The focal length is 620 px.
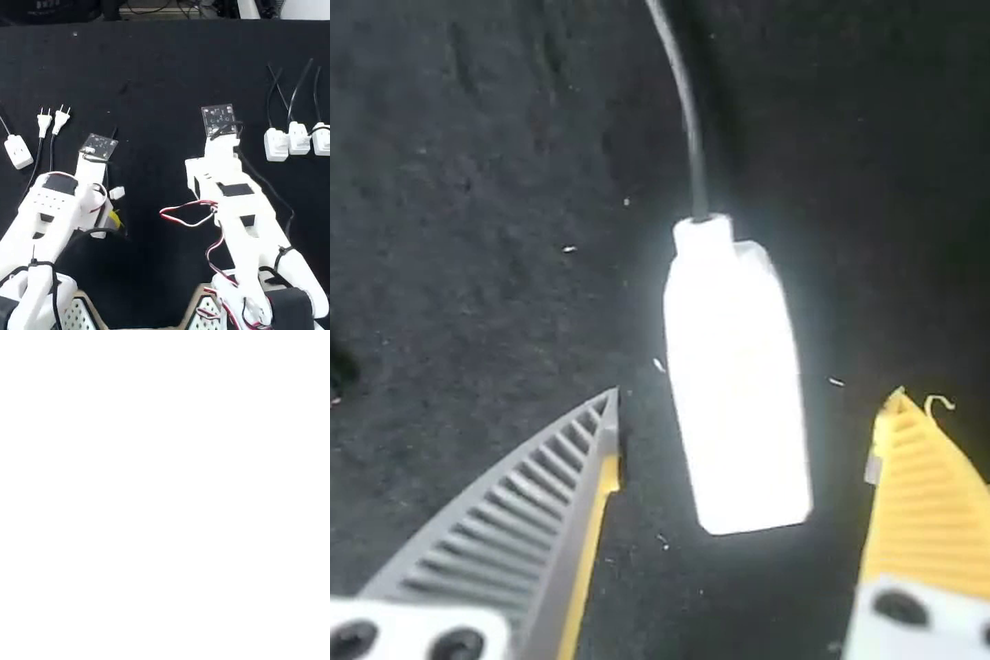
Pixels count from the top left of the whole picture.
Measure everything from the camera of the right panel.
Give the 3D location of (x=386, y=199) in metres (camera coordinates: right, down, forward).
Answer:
(-0.055, -0.026, 0.129)

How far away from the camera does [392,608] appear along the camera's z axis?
2.92 inches

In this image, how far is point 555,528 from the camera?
9.2 cm

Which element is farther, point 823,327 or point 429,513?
point 429,513

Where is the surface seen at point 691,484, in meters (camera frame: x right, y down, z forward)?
(0.007, 0.037, 0.149)

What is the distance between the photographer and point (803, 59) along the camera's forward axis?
0.12 meters

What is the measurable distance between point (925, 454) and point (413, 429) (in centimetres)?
10.9

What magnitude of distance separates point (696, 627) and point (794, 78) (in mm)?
133

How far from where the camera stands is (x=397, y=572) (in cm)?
8.4

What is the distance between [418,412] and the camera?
14.5cm

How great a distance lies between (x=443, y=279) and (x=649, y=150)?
0.167 ft

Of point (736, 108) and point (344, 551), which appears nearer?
point (736, 108)

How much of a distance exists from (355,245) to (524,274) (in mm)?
34

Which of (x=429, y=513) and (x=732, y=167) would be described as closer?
(x=732, y=167)

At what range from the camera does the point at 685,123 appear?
4.71 inches

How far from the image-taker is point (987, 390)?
0.450 ft

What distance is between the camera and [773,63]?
4.60 inches
